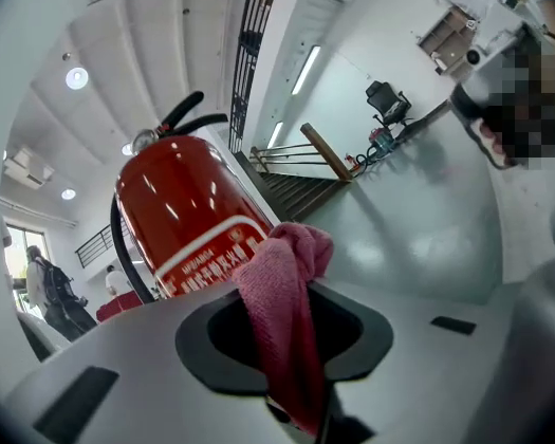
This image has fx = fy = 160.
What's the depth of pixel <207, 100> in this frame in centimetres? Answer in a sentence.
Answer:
The camera sees pixel <207, 100> at a depth of 538 cm.
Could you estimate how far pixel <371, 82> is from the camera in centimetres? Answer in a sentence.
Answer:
The distance between the lens and pixel <371, 82> is 198 cm.
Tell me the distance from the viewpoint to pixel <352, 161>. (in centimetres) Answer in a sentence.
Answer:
The distance between the camera and pixel <352, 161> comes out to 341 cm.
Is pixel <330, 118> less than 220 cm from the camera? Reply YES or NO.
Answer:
NO
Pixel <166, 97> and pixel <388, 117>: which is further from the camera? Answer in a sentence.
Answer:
Comparing pixel <166, 97> with pixel <388, 117>, the object at greater depth is pixel <166, 97>.
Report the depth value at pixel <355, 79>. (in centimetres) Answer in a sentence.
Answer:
The distance between the lens and pixel <355, 79> is 214 cm.
